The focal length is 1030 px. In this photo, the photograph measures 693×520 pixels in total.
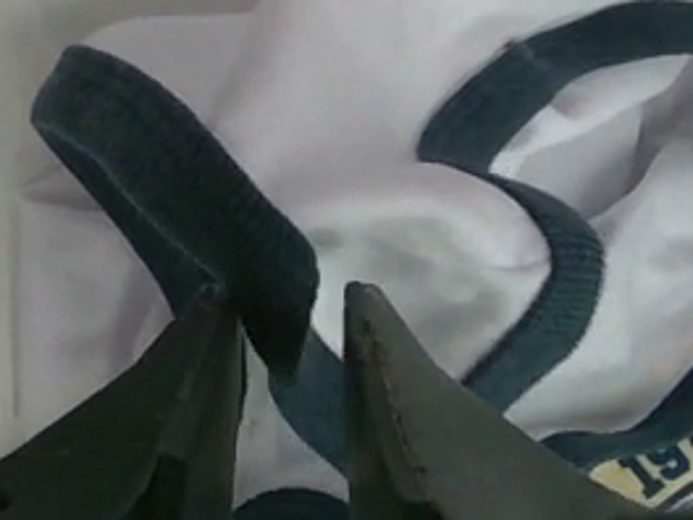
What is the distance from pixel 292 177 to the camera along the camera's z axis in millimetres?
193

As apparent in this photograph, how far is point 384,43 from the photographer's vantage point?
218mm

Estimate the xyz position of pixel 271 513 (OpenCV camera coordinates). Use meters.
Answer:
(-0.016, 0.053, 0.220)

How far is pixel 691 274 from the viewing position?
11.79 inches

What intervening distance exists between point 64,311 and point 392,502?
174mm

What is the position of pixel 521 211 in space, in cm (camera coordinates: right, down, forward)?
(3.4, -1.0, 20.7)

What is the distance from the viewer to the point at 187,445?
9.7cm

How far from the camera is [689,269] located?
299 millimetres

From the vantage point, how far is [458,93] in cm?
22.8

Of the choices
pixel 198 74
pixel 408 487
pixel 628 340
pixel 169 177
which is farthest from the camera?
pixel 628 340

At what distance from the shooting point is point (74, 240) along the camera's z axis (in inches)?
9.70

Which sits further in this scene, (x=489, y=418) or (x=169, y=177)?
(x=169, y=177)

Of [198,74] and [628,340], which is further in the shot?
[628,340]

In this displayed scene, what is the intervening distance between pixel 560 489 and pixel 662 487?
22.3 cm

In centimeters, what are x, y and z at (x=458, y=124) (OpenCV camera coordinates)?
(2.4, -2.9, 22.3)

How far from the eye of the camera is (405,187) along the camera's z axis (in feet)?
0.643

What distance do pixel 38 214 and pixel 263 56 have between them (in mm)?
75

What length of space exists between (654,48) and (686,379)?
0.301 feet

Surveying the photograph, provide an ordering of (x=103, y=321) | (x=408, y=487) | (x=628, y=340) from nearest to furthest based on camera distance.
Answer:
(x=408, y=487)
(x=103, y=321)
(x=628, y=340)

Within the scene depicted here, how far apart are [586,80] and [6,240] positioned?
0.148 meters

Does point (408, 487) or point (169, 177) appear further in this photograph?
point (169, 177)

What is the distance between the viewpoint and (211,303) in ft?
0.438

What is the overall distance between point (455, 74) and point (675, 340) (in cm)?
11.3
